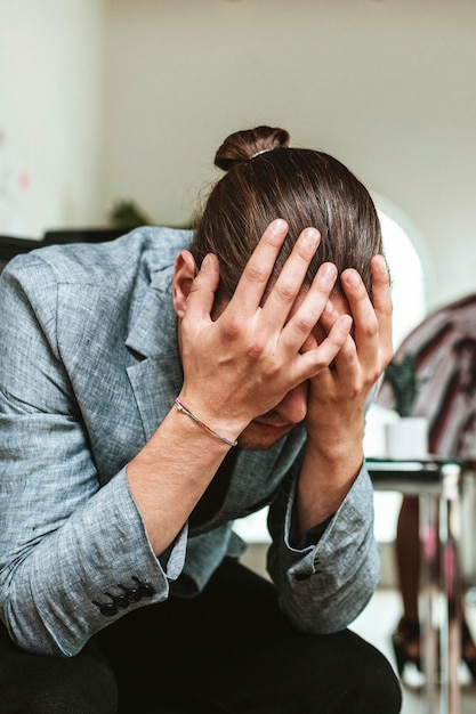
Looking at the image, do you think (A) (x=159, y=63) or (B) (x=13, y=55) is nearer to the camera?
(A) (x=159, y=63)

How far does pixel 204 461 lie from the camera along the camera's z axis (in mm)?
652

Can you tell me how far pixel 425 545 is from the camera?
1.25 m

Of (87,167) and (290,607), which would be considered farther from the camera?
(87,167)

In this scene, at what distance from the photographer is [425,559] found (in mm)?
1285

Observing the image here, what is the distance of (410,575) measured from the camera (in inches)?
52.7

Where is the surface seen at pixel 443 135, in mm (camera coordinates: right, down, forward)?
(188, -203, 757)

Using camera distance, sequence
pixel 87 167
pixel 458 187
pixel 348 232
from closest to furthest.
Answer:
pixel 348 232 < pixel 458 187 < pixel 87 167

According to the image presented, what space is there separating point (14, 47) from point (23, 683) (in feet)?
5.42

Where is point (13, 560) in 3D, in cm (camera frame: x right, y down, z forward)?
(-18, 16, 65)

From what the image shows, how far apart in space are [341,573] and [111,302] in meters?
0.32

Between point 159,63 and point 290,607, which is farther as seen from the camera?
point 159,63

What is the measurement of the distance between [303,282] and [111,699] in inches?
13.4

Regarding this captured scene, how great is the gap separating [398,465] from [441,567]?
8.4 inches

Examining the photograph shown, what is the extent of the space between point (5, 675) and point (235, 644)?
263 millimetres

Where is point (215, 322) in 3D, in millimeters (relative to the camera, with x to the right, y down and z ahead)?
(-18, -27, 641)

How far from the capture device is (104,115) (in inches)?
69.6

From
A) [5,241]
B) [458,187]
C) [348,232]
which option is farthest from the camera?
[458,187]

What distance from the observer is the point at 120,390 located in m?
0.75

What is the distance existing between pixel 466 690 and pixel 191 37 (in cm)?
127

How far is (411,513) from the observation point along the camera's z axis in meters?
1.29

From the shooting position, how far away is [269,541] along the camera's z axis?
86 centimetres

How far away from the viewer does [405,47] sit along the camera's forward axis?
2.44 feet
